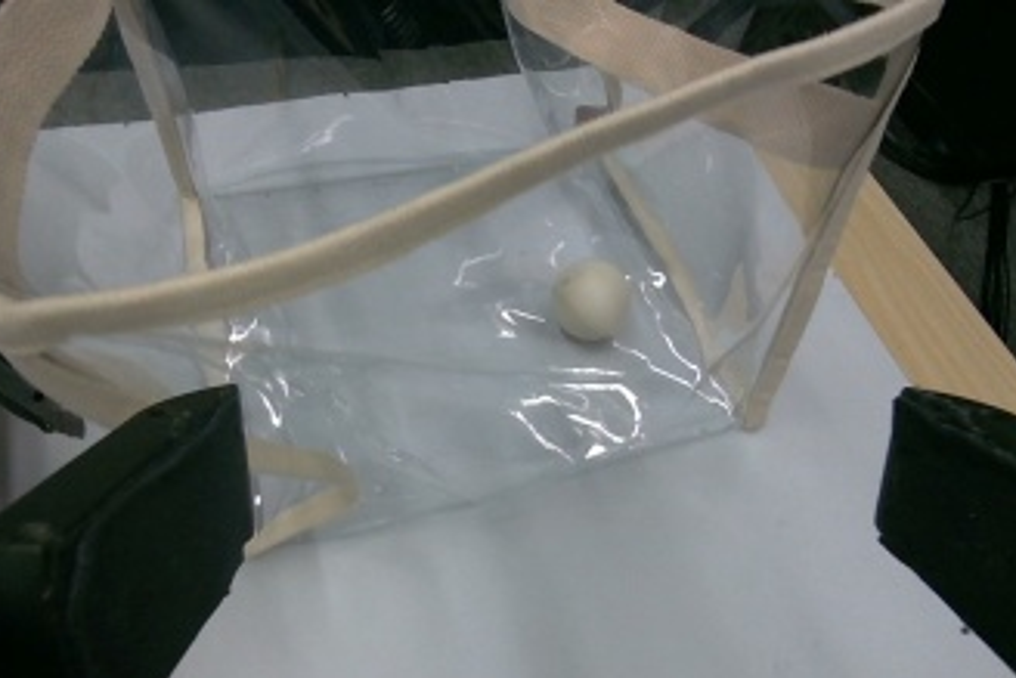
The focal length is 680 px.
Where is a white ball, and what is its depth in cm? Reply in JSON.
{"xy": [593, 289], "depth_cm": 33.5}
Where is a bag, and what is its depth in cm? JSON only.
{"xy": [286, 218], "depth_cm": 36.5}
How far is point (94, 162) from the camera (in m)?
0.37
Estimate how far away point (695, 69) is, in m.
0.25
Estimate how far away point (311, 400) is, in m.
0.31
